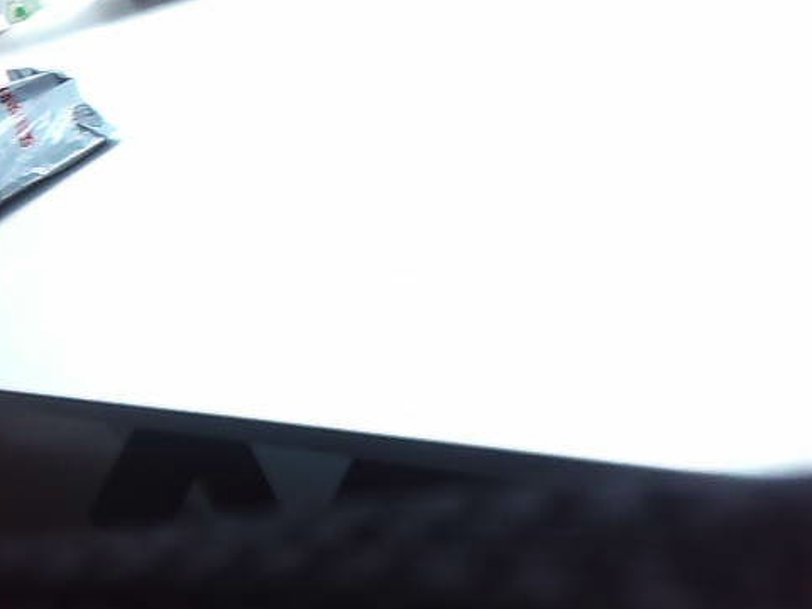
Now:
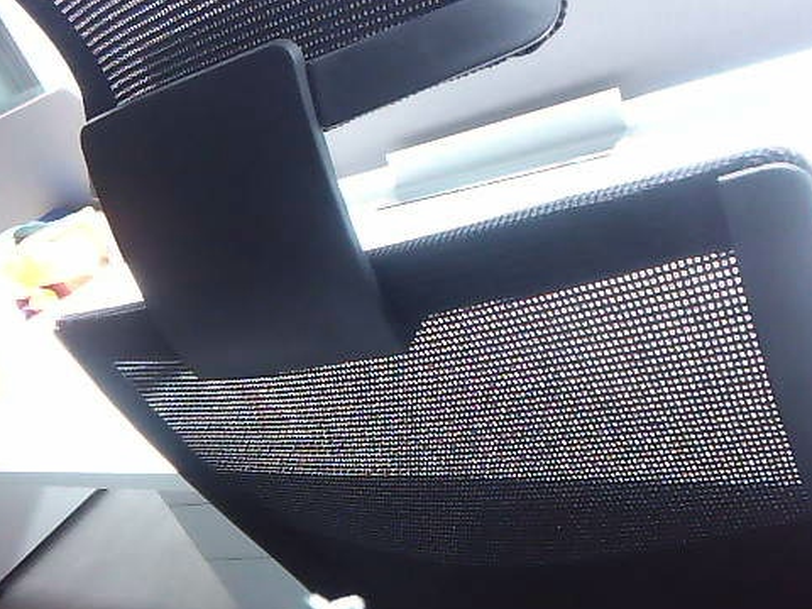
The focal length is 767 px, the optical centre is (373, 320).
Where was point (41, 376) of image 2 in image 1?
out of view
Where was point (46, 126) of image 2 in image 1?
out of view
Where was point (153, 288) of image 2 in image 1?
out of view
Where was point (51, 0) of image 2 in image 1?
out of view
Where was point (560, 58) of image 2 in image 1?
out of view
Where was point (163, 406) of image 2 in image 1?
out of view
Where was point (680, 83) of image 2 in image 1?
out of view
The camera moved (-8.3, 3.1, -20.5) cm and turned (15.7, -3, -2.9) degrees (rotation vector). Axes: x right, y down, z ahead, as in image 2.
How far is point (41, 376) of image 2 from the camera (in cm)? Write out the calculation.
Match in image 1: out of view, so can't triangulate
Depth by eye ≈ 112.6 cm
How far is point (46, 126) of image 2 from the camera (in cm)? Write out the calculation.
Match in image 1: out of view, so can't triangulate
Depth by eye ≈ 181.7 cm
